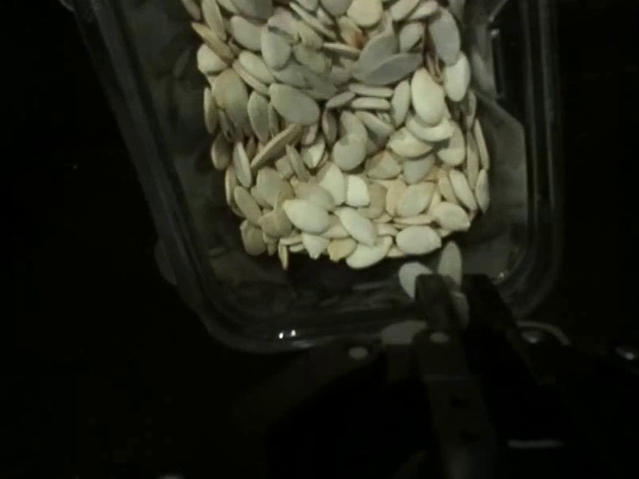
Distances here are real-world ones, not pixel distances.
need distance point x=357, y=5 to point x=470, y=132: About 6.5 cm
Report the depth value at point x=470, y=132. About 22.9 cm
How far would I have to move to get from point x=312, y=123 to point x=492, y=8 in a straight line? About 7.8 cm
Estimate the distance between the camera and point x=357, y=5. About 20.9 cm
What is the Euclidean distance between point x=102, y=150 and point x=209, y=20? About 9.3 cm
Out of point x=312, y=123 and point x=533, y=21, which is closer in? Point x=533, y=21
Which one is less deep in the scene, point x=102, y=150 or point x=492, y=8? Point x=492, y=8
